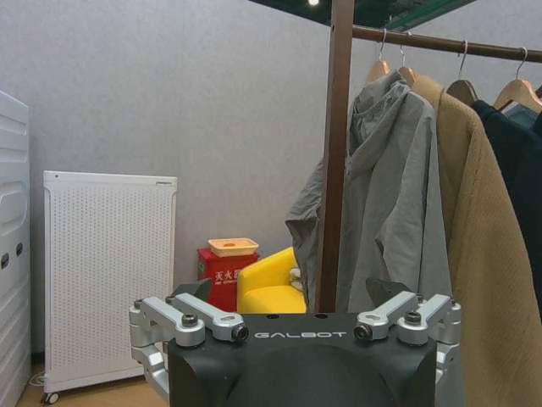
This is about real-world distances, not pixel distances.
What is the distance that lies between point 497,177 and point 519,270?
13.7 cm

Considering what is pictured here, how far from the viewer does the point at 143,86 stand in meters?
1.89

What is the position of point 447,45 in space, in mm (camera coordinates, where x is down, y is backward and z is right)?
(-344, -694, 368)

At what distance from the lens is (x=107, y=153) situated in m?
1.84

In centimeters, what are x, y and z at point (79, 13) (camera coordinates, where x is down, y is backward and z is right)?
(-101.1, -170.9, -100.0)

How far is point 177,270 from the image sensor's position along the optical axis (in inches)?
82.34

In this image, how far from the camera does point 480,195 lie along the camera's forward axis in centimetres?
48.6

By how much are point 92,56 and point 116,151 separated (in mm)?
507

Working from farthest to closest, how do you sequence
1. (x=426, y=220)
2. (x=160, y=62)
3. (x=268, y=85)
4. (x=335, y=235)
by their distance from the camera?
1. (x=268, y=85)
2. (x=160, y=62)
3. (x=335, y=235)
4. (x=426, y=220)

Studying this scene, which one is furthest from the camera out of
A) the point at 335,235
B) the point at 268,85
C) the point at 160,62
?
the point at 268,85

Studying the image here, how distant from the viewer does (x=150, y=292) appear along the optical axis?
1.61 meters

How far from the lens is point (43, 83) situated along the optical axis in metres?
1.67

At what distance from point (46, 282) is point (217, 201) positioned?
1.04m

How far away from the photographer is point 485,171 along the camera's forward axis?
0.49 metres

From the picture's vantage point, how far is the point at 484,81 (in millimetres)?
1902

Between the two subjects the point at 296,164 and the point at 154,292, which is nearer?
the point at 154,292

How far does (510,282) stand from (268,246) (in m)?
1.96

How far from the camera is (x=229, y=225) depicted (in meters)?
2.23

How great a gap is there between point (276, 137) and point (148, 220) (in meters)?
1.12

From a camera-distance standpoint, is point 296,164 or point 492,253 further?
point 296,164

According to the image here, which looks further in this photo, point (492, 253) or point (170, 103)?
point (170, 103)

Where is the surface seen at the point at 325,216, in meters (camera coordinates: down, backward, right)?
(0.016, -0.689, 0.110)

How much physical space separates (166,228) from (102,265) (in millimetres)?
321
